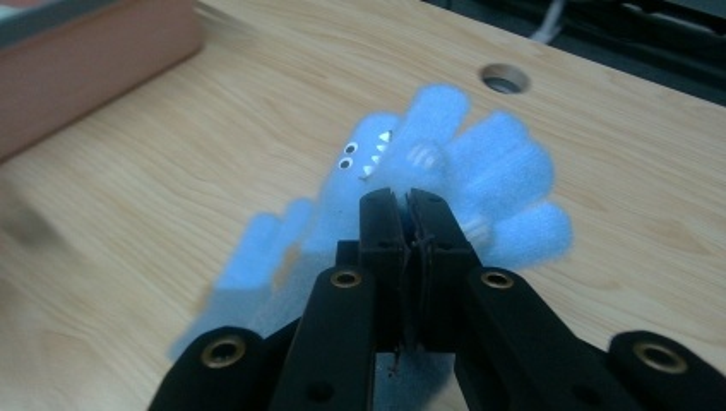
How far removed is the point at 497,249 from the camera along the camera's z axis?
0.128m

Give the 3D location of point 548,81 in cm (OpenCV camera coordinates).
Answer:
(18.3, -12.2, 36.5)

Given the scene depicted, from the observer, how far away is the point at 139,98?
328 millimetres

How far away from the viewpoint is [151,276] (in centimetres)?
23.2

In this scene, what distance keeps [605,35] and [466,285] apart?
74.61 inches

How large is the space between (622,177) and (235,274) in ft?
0.979

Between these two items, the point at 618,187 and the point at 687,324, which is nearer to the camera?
the point at 687,324

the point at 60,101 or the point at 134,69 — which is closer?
the point at 60,101

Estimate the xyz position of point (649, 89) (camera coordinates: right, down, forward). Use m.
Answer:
(0.282, -0.113, 0.362)

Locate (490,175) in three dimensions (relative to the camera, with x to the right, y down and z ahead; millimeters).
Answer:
(47, -11, 138)

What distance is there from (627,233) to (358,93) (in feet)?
0.793

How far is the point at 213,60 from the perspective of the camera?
36.4 cm

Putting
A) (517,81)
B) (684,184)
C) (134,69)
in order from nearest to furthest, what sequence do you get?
(684,184) → (134,69) → (517,81)

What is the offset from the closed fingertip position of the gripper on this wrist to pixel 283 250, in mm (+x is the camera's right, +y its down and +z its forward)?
(-59, 22, 122)

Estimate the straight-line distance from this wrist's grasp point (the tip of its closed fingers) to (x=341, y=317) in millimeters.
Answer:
54

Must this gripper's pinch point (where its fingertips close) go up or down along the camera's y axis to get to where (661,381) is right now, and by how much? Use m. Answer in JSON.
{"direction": "down", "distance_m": 0.018}

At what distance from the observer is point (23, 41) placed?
0.248 meters

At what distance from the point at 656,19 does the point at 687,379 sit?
1.946m

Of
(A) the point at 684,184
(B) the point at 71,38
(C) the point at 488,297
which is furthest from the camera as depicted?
(A) the point at 684,184

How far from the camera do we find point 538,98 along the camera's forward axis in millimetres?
348

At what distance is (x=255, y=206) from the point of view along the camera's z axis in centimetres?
26.5

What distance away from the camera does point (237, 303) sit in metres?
0.213

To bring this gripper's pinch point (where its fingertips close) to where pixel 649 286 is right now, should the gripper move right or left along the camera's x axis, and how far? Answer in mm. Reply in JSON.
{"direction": "right", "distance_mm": 177}

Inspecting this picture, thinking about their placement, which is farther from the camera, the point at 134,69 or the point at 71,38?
the point at 134,69

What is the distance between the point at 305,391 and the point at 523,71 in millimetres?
400

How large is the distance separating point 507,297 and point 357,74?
327mm

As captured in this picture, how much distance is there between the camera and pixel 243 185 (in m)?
0.276
